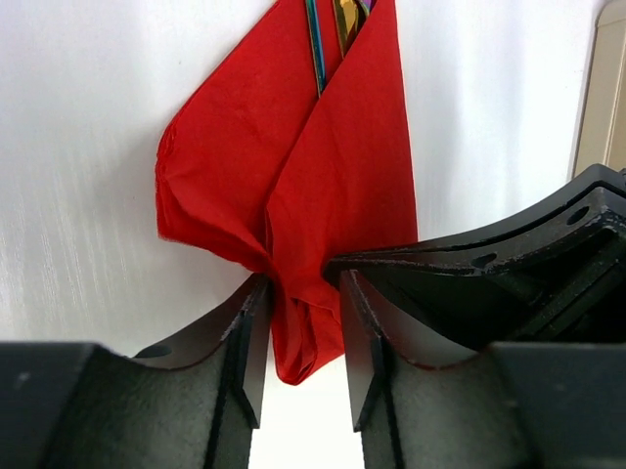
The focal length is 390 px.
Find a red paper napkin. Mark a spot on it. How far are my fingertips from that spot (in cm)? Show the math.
Where the fingertips would meet: pixel (305, 283), depth: about 14.9 cm
Red paper napkin: pixel (279, 180), depth: about 17.4 cm
Ahead = object depth - fingertip depth = 17.4 - 14.9 = 2.5 cm
Right of the fingertips: about -1.2 cm
Down from the fingertips: about -4.4 cm
Straight-line distance = sqrt(ahead^2 + right^2 + down^2) = sqrt(2.5^2 + (-1.2)^2 + (-4.4)^2) = 5.2 cm
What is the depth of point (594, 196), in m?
0.118
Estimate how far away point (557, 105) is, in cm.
27.7
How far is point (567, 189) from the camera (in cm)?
14.2
